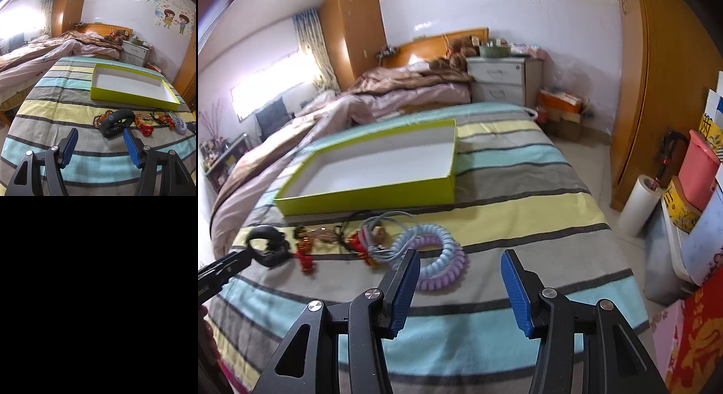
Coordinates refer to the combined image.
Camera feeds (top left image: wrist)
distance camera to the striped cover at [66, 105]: 186 mm
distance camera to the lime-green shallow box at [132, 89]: 268 mm
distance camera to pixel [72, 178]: 87 mm
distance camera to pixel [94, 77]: 288 mm
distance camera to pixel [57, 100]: 192 mm
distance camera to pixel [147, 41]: 1267 mm
